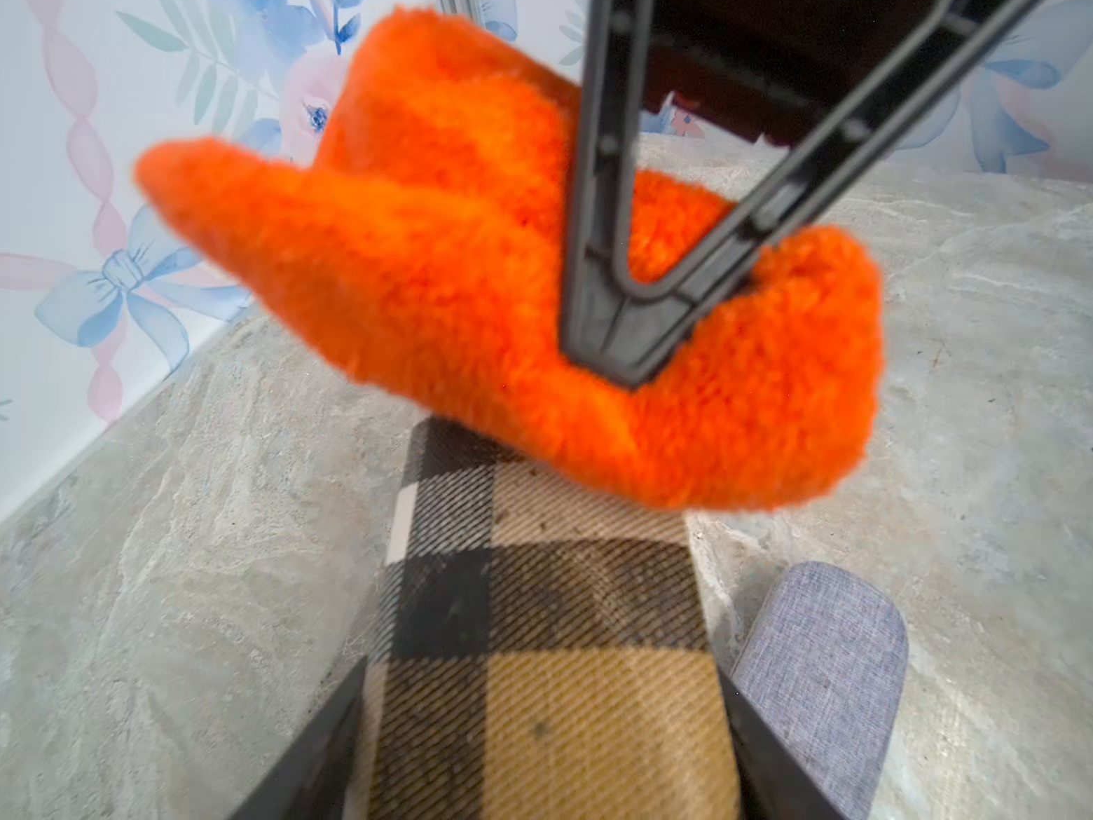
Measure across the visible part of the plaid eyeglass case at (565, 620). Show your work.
True span ≈ 5.3 cm
Opposite edges: (385, 620), (703, 620)
Span in pixels = 703 − 385 = 318 px
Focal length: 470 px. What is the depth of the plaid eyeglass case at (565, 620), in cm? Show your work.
Distance = focal length × true span / span in pixels = 470 × 5.3 / 318 = 7.8 cm
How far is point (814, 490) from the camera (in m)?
0.065
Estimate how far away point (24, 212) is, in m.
0.359
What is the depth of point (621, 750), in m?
0.065
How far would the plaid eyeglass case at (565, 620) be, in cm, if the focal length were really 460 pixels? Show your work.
Distance = focal length × true span / span in pixels = 460 × 5.3 / 318 = 7.7 cm
